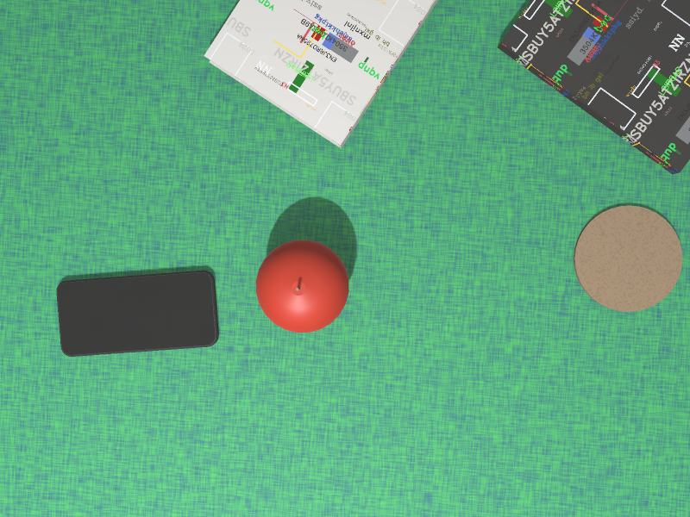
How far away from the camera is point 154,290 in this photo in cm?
59.1

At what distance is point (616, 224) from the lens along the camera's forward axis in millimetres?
584

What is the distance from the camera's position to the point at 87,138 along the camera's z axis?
599 mm

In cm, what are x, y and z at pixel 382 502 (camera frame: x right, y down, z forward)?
(3.6, 23.3, 59.6)

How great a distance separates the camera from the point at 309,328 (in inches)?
21.21

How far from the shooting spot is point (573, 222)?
589 millimetres

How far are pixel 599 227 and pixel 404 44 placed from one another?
248 mm

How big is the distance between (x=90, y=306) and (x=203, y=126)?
201 millimetres

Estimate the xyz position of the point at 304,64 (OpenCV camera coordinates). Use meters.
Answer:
(-0.037, -0.178, 0.573)

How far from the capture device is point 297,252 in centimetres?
52.9

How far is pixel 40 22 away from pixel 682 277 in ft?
2.149

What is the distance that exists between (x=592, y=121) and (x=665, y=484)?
0.348 metres

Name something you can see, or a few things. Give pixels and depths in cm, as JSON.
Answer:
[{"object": "coaster", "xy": [628, 258], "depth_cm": 58.4}, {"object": "phone", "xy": [137, 313], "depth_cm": 59.2}]

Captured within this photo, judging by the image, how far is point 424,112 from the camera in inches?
23.26

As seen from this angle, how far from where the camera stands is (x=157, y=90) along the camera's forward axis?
597 millimetres
